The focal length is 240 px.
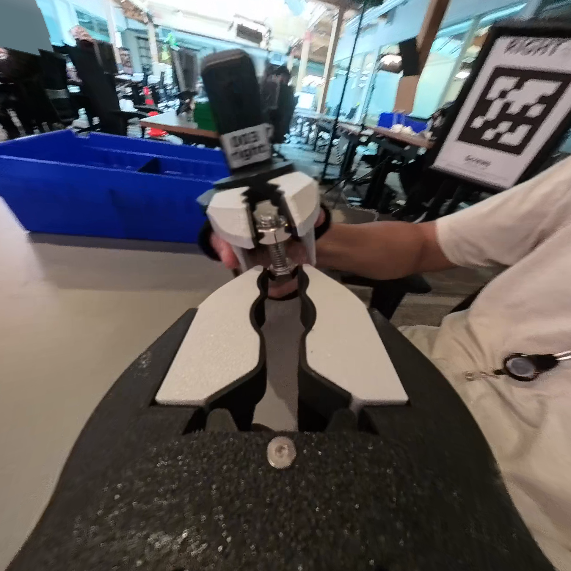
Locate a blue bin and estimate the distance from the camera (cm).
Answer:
[108, 185], 30.4 cm

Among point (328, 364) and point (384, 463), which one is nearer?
point (384, 463)

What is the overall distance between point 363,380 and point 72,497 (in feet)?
0.22

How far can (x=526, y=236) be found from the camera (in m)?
0.32

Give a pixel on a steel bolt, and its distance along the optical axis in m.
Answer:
[279,250], 0.123 m

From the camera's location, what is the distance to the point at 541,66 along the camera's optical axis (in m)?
0.50

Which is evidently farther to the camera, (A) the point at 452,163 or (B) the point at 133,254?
(A) the point at 452,163

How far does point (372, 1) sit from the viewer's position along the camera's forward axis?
8.416 ft

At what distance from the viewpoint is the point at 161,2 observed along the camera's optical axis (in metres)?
4.71

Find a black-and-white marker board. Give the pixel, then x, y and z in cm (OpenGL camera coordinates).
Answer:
(506, 105), at (51.1, 41.6, -55.3)

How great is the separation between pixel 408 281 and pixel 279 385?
1.238 ft

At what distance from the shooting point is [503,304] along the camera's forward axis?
0.33 metres

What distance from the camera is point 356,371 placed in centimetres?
7.0

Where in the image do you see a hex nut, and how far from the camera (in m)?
[273,230], 0.115 m

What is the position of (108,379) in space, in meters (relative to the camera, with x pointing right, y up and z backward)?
(-0.146, -0.077, -0.198)

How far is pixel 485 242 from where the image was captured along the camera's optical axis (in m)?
0.35

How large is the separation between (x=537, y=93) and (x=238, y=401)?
33.16 inches

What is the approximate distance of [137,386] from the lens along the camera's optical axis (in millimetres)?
66

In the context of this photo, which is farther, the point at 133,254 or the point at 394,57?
the point at 394,57

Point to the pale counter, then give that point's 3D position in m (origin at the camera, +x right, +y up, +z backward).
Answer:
(92,309), at (-0.202, -0.025, -0.252)

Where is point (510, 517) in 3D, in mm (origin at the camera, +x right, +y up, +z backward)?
(41, -43, -44)

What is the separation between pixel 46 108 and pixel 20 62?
1.164 ft
